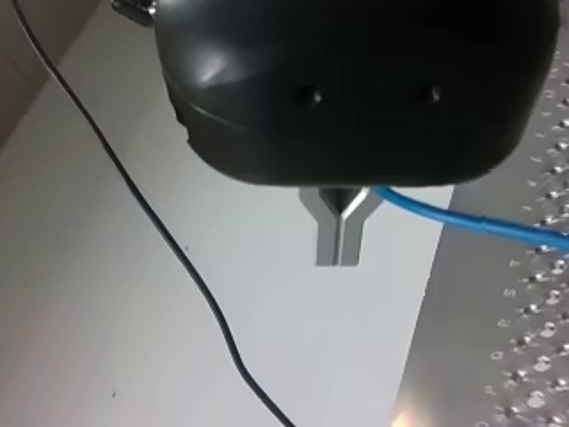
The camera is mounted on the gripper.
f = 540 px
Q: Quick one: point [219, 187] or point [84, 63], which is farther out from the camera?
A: Point [84, 63] lies farther out.
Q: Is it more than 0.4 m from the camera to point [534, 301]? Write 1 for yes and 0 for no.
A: 0
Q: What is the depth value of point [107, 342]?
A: Roughly 1.37 m from the viewpoint.
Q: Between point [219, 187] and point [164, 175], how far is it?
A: I'd say 0.24 m.
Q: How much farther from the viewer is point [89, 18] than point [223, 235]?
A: Looks like 1.18 m.
